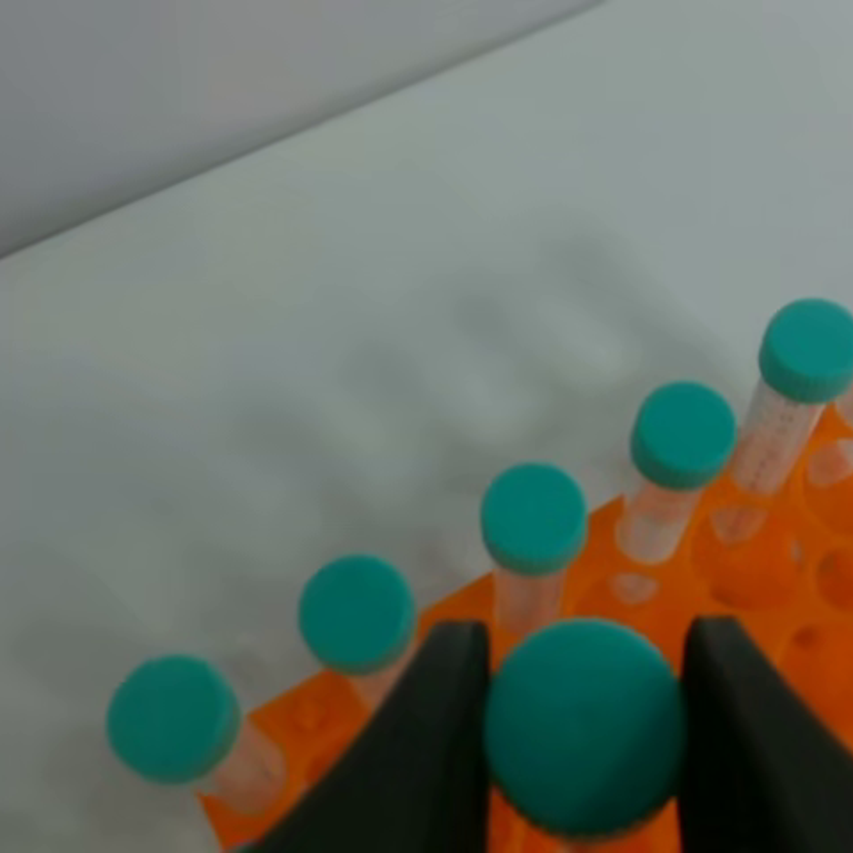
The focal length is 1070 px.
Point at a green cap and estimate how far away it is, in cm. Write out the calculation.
Location: (587, 733)
Edge pixels: (486, 728), (685, 728)
Size in the image = 685 - 486 = 199 px
True size ≈ 2.0 cm
Depth = focal length · true size / size in the image = 1070 · 2.0 / 199 = 10.8 cm
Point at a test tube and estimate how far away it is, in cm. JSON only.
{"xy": [358, 603], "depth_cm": 19.6}
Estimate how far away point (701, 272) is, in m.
0.359
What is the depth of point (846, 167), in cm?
38.2
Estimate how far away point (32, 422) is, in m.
0.323
